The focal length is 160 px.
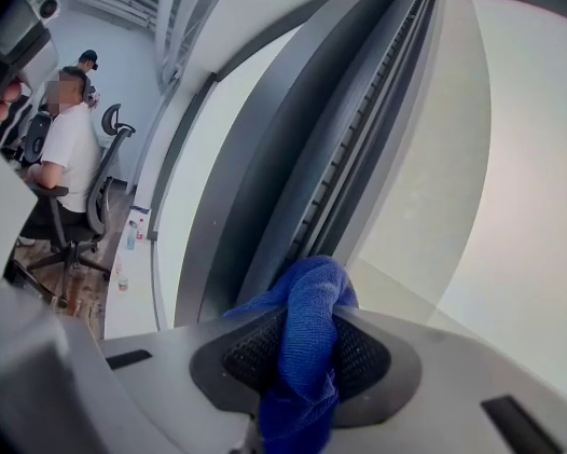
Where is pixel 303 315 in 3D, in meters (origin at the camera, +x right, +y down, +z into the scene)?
(0.010, 0.050, 0.084)

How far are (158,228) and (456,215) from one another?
6.320 feet

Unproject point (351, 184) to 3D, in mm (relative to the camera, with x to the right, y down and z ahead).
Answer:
(49, -31, 109)

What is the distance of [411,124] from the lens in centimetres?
11.8

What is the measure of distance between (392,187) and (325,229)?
0.293 feet

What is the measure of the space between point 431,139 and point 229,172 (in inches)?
7.55

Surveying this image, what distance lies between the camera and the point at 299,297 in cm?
9.4

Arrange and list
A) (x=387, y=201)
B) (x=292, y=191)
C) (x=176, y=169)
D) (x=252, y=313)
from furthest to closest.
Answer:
1. (x=176, y=169)
2. (x=387, y=201)
3. (x=292, y=191)
4. (x=252, y=313)

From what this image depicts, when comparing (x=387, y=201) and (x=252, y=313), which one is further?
(x=387, y=201)

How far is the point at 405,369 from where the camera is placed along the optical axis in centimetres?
3.1

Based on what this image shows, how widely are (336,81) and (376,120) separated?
4.4 cm

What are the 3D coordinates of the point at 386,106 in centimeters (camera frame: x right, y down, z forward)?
(7.7, -9.6, 9.4)

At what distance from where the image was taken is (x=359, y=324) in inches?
2.66

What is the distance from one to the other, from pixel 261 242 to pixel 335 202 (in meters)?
0.062

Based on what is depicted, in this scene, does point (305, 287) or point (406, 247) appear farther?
point (406, 247)

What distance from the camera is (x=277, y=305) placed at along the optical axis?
10.0cm

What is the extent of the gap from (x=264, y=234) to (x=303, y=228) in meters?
0.030

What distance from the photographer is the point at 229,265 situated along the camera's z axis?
0.121 m

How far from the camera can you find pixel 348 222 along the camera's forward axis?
11.3cm

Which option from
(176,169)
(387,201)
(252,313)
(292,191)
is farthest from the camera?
(176,169)

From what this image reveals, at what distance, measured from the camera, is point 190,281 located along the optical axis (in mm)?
144

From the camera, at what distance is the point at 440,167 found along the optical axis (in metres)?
0.104

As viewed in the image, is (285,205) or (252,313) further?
(285,205)
